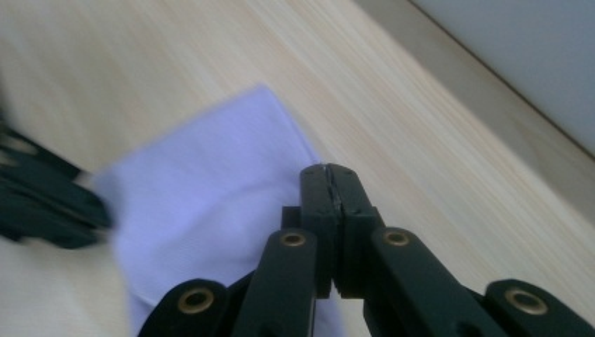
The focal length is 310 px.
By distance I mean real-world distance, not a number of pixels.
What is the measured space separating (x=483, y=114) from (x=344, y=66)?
3.09 inches

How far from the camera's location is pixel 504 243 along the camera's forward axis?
0.136 meters

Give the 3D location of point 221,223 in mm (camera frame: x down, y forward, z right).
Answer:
(22, 119, -30)

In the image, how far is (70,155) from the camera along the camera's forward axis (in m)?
0.144

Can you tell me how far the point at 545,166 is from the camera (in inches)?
5.97

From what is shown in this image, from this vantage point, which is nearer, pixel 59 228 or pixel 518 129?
pixel 59 228

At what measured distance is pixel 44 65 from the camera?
0.532 ft

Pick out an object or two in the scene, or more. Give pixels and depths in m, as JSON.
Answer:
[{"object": "flat cloth", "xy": [211, 204], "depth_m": 0.137}]

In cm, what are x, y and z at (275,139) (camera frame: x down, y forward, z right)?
(-1.4, 14.5, -1.0)

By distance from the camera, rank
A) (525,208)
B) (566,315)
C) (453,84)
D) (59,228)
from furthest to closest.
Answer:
(453,84) > (525,208) > (59,228) > (566,315)

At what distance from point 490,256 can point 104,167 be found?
7.10 inches

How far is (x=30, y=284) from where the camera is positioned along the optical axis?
4.82 inches

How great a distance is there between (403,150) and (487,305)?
0.104 meters

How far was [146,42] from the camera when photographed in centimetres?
17.1

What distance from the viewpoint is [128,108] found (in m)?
0.155

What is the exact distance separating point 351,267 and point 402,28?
160 millimetres

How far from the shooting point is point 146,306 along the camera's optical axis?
0.378ft

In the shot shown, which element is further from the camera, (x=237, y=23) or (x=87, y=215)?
(x=237, y=23)
